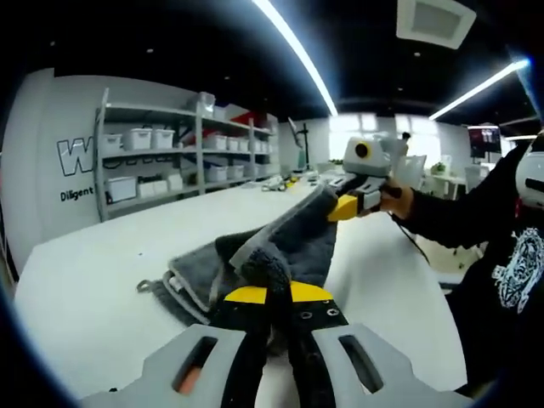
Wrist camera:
Prompt: depth of the point at (388,286)
Response: 213 millimetres.

Prompt: The shelving located at (161,161): how much farther than the point at (161,241)?
Response: 2030 millimetres.

Prompt: Tell me the distance from the viewpoint to the point at (368,149).
Response: 257 millimetres.

Prompt: Please estimate how far the point at (396,318) lies from the shelving located at (161,161).
Response: 3134 millimetres.

